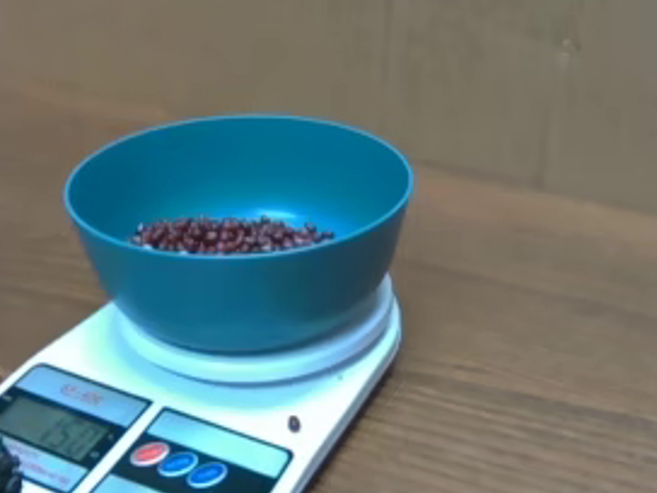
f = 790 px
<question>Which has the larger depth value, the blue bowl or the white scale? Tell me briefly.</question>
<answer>I'd go with the blue bowl.</answer>
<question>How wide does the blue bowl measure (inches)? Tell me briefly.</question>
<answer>Around 5.4 in, I'd say.</answer>
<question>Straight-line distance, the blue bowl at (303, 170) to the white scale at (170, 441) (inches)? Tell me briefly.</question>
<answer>That's roughly 7.2 in.</answer>
